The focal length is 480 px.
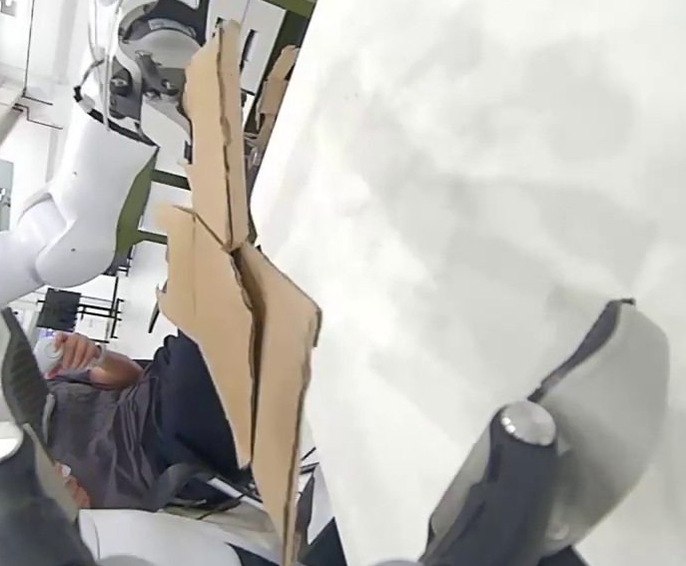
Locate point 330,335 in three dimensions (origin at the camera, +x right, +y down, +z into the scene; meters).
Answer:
(-0.016, 0.049, 0.449)

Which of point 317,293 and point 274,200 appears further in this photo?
point 274,200

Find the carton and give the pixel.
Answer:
(244, 311)

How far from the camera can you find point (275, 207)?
63.8 centimetres

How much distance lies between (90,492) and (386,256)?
88.0cm

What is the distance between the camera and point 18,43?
5.697 m

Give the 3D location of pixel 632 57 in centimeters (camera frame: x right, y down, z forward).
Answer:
(12.8, -10.1, 22.0)

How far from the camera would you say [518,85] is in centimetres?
28.0

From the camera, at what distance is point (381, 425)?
354 mm

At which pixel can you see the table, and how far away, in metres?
[602,70], 0.233 metres

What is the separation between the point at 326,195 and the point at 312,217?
0.036 meters

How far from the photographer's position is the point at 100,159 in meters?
0.469

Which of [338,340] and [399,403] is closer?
[399,403]

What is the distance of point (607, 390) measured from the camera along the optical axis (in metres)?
0.081

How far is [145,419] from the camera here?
0.931m

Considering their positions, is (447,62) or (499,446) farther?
(447,62)

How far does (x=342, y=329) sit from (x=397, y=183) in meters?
0.137

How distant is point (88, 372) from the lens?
38.34 inches

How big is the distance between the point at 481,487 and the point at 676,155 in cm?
18.6
